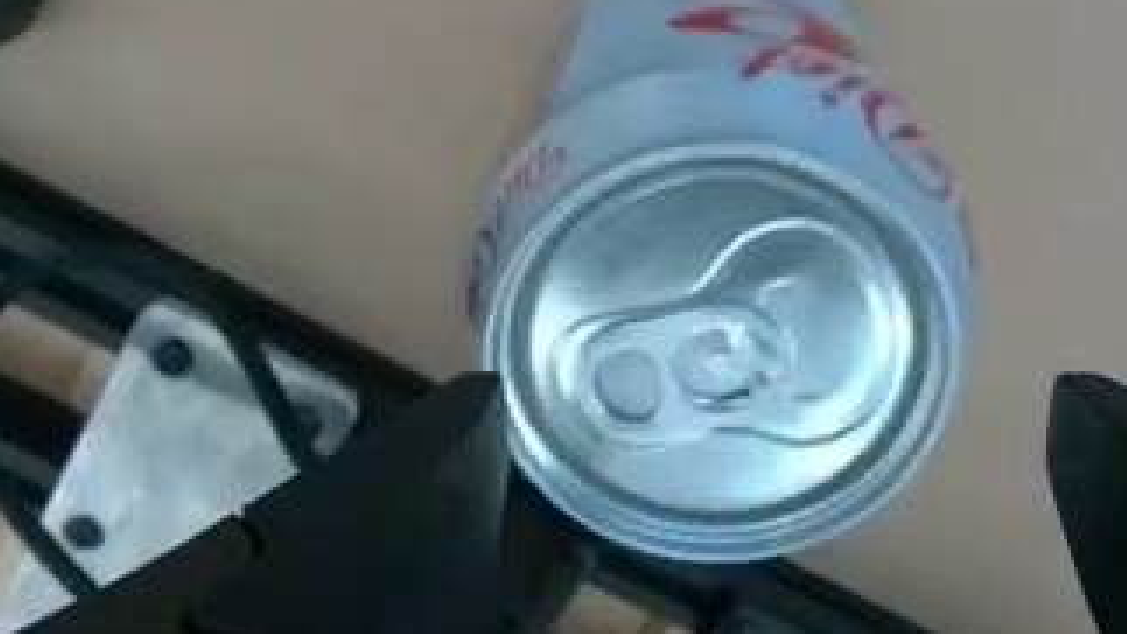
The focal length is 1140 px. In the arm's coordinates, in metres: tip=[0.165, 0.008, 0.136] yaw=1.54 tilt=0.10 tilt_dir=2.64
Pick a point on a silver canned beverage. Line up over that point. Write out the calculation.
Silver canned beverage: at (722, 257)
Where the gripper would land: (775, 416)
Error right in the picture ~ -0.005 m
Error up in the picture ~ 0.016 m
Picture right, in the arm's axes = (cos(yaw), sin(yaw)) = (cos(1.54), sin(1.54)) = (0.031, 1.000)
Picture up, in the arm's axes = (-sin(yaw), cos(yaw)) = (-1.000, 0.031)
Move = error right * picture right + error up * picture up = -0.005 * (0.031, 1.000) + 0.016 * (-1.000, 0.031) = (-0.016, -0.005) m
Target = tip + move = (0.165, 0.008) + (-0.016, -0.005) = (0.149, 0.003) m
Length of the move = sqrt((-0.016)**2 + (-0.005)**2) = 0.017 m
Lined up before moving (within 0.02 m)? 0.017 < 0.02, so yes
